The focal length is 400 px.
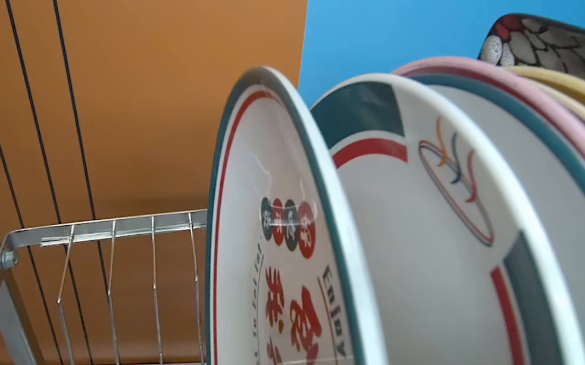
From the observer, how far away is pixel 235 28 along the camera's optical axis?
0.339m

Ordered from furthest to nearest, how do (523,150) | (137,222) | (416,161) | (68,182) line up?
(68,182), (137,222), (416,161), (523,150)

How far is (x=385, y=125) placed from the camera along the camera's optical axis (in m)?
0.147

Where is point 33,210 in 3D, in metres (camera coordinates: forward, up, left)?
(0.414, -0.027, 0.268)

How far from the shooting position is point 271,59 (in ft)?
1.171

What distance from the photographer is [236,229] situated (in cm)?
18.8

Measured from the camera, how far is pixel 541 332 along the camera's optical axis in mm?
86

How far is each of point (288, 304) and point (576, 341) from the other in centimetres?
9.3

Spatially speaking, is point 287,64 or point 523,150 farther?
point 287,64

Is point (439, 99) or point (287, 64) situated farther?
point (287, 64)

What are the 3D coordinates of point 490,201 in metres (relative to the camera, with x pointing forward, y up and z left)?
(0.099, -0.004, -0.049)

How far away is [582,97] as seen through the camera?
0.134 meters

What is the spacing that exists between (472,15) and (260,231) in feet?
0.991

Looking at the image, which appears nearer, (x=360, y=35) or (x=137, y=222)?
(x=137, y=222)

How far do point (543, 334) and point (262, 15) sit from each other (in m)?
0.310

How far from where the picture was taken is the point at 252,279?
0.179 metres

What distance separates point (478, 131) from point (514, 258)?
0.031 meters

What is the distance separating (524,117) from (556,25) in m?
0.101

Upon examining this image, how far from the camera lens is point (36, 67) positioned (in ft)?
1.110

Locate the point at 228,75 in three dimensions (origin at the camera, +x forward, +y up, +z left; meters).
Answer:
(0.360, 0.092, 0.058)

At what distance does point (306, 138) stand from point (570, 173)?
0.071 m

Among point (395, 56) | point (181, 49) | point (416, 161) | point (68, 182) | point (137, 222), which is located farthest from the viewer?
point (68, 182)

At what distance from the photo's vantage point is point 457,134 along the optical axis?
0.352 feet
